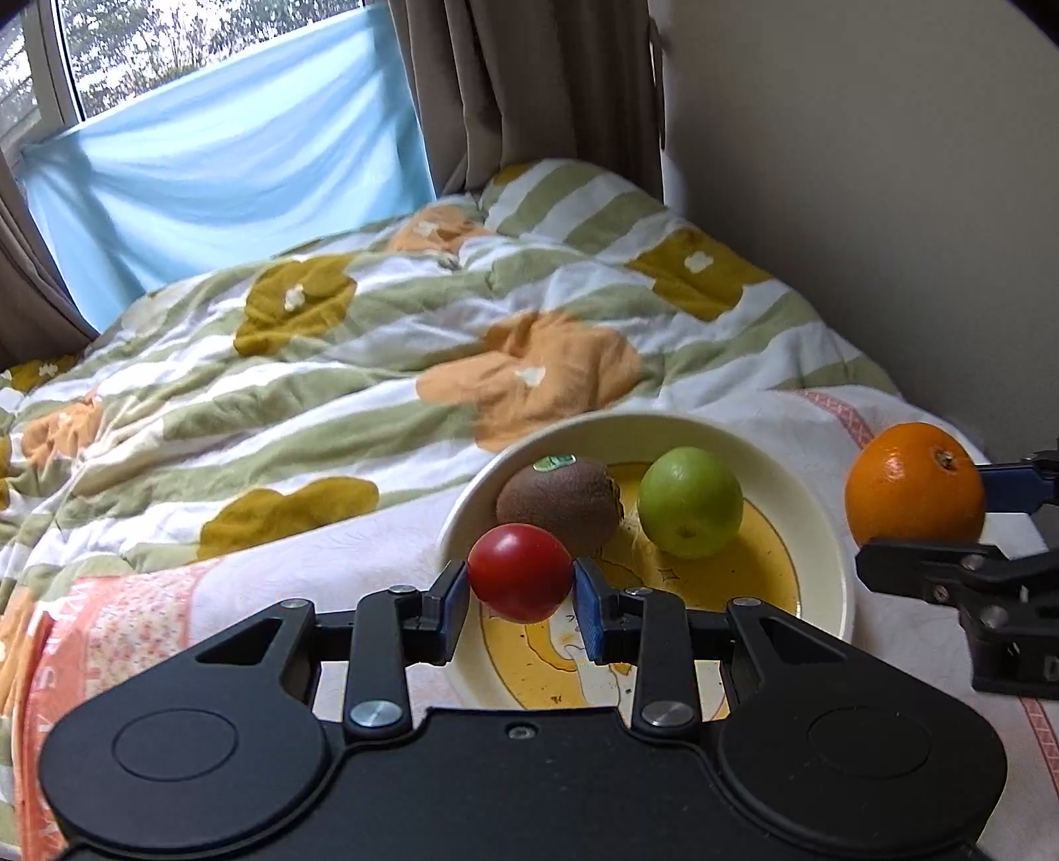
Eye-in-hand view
(1) Which direction, left or right, must x grow across the image so that the green fruit at <689, 501> gets a larger x than the small red tomato at <521, 573>?
Solution: Right
(2) Splitting the image down the middle and listing items per half, on which half's list, right or left, does the cream bowl at <828, 563> appear?
Solution: Right
(3) Suppose a cable pulls the small red tomato at <521, 573> and the brown kiwi toward the lens at the same speed. Does the brown kiwi arrive first?
Solution: No
(4) To wedge a folded napkin into the gap between the small red tomato at <521, 573> and the green fruit at <689, 501>, which side of the small red tomato at <521, 573> should it go against, from the camera's view: right or left?
Solution: Right
(5) To get the cream bowl at <828, 563> more centred, should the arm rotate the camera a bit right?
Solution: Yes
